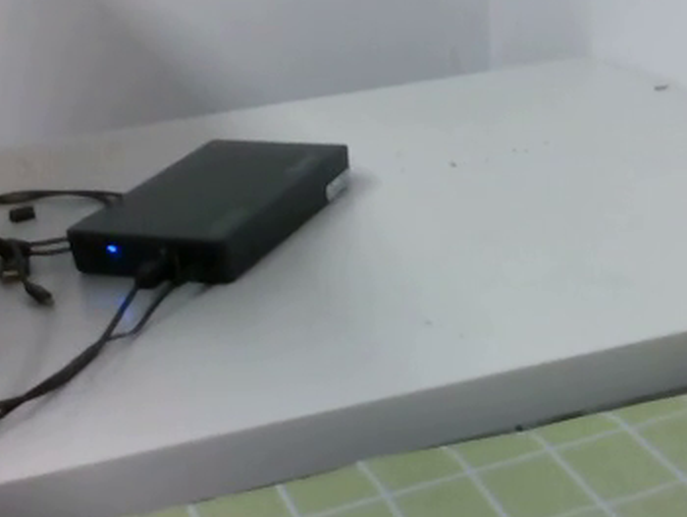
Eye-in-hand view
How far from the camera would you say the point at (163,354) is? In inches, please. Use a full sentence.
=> Measured from the camera, the point at (163,354) is 23.9 inches away.
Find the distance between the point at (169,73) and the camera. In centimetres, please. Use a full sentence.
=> Relative to the camera, the point at (169,73) sits at a depth of 113.9 centimetres.
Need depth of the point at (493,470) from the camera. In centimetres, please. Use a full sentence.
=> The point at (493,470) appears at a camera distance of 49.5 centimetres.
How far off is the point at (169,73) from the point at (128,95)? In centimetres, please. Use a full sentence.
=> The direct distance between the point at (128,95) and the point at (169,73) works out to 4.4 centimetres.
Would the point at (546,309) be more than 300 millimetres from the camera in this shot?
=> yes
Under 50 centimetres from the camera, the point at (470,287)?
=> no
